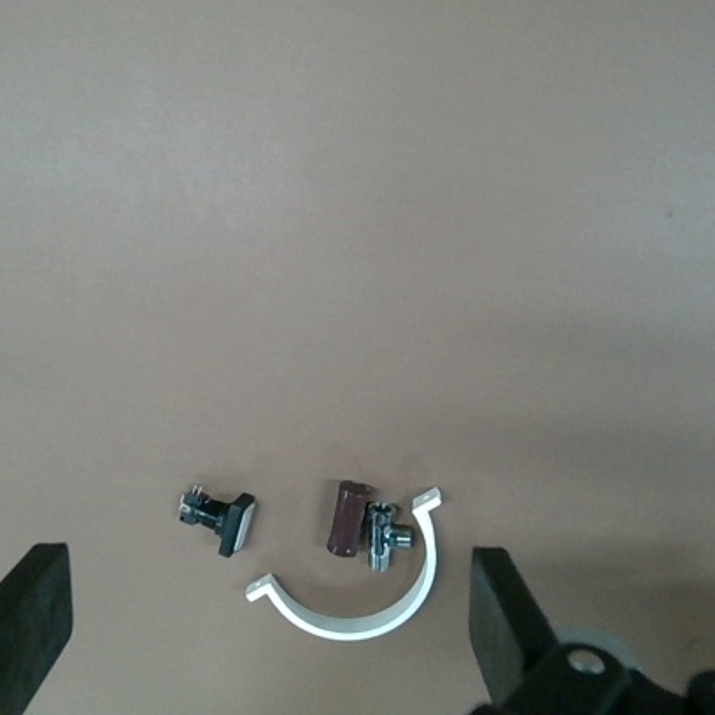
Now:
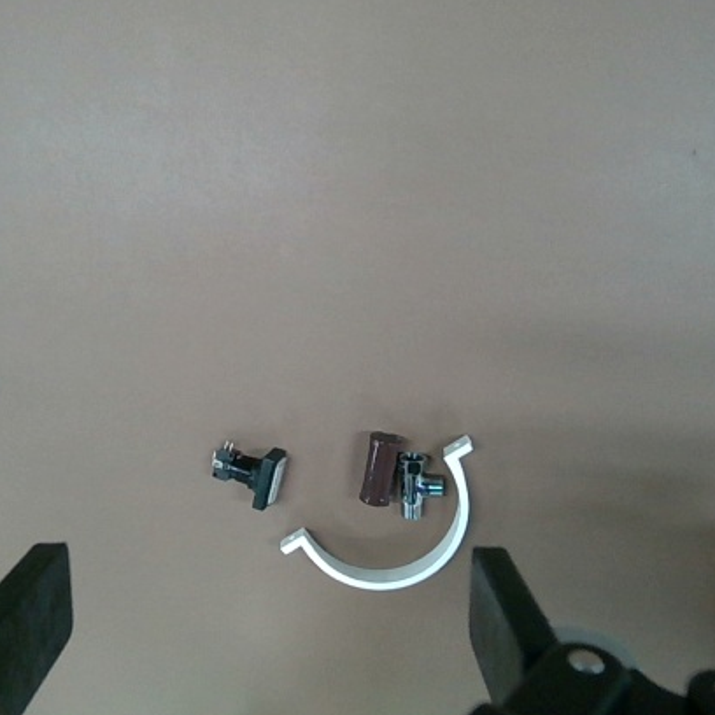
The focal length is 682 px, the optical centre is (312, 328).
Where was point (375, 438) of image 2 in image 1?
[345, 489]
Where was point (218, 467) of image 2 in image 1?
[185, 511]
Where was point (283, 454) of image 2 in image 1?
[251, 500]
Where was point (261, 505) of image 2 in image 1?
[228, 551]
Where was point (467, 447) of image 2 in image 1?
[436, 500]
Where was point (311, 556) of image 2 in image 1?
[276, 604]
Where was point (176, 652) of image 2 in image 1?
[136, 697]
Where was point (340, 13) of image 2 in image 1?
[321, 60]
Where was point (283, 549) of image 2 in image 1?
[248, 596]
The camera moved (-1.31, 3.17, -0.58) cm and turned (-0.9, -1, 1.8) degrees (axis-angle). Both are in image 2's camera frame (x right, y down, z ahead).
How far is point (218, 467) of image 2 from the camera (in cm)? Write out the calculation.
Same point in image 1: (185, 511)
Lens distortion: small
Corrected for the turn = (185, 511) rotated by (0.9, 1, -1.8) degrees = (203, 503)
Disparity in y = 503 - 467 = 36 px
Pixels from centre = 503 - 328 = 175 px
Depth = (focal length × move down - pixels from centre × move ahead) / disparity = (682 × 3.17 - 175 × (-0.58)) / 36 = (2161.94 - (-101.5)) / 36 = 2263.44 / 36 = 62.9 cm
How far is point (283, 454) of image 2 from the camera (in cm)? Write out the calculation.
Same point in image 1: (251, 500)
Lens distortion: small
Corrected for the turn = (251, 500) rotated by (0.9, 1, -1.8) degrees = (268, 490)
Disparity in y = 490 - 454 = 36 px
Pixels from centre = 490 - 328 = 162 px
Depth = (focal length × move down - pixels from centre × move ahead) / disparity = (682 × 3.17 - 162 × (-0.58)) / 36 = (2161.94 - (-93.96)) / 36 = 2255.9 / 36 = 62.7 cm
